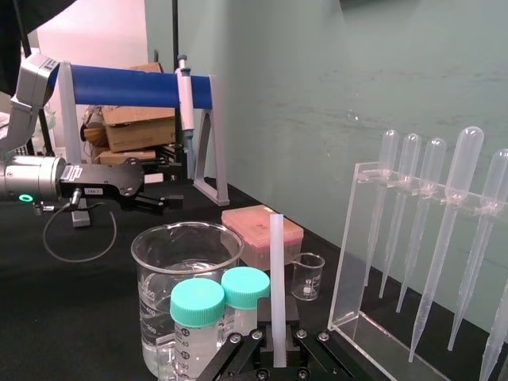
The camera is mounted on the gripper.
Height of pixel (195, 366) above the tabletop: 7.8 centimetres
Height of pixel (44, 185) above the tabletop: 12.7 centimetres
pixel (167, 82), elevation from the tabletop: 25.2 centimetres
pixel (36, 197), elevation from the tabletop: 11.0 centimetres
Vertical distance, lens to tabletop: 25.0 centimetres
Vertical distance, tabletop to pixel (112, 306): 0.0 centimetres
